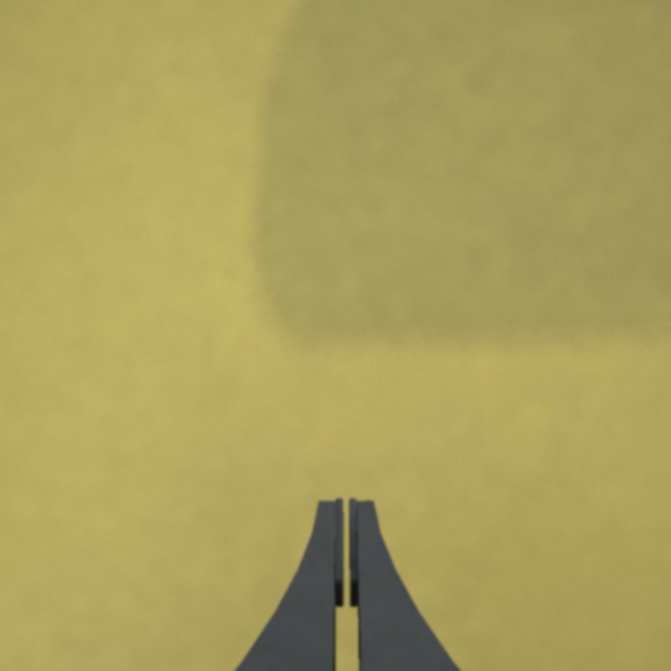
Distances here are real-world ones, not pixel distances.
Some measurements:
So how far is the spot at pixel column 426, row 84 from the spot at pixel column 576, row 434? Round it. The distance is about 10 centimeters.
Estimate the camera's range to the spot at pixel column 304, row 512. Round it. It's roughly 15 centimeters from the lens.
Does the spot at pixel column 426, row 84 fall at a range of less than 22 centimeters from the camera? Yes.
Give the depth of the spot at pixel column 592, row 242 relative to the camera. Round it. It's about 15 centimeters away.
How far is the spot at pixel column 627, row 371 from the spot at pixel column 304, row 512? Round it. Approximately 9 centimeters.
